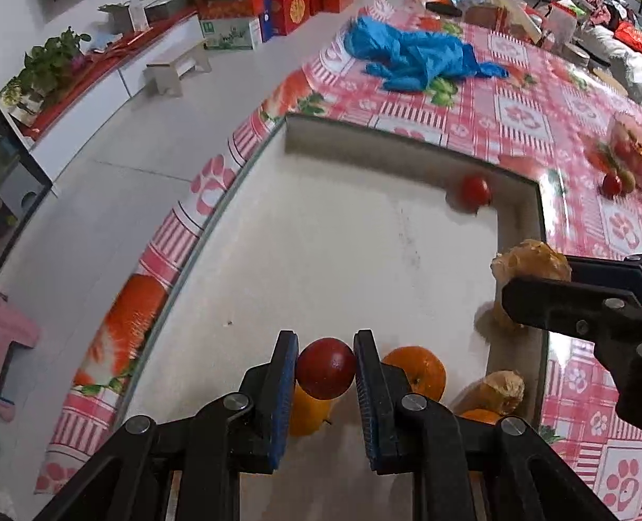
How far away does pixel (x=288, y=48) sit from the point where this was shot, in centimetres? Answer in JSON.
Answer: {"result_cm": 149.5}
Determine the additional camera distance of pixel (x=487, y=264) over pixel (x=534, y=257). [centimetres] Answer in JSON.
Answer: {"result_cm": 10.3}
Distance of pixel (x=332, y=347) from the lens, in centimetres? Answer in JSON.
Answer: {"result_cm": 11.3}
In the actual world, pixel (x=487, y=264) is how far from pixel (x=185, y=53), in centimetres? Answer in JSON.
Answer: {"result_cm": 162.7}
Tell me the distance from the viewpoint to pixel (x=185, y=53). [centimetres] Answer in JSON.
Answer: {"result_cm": 123.6}
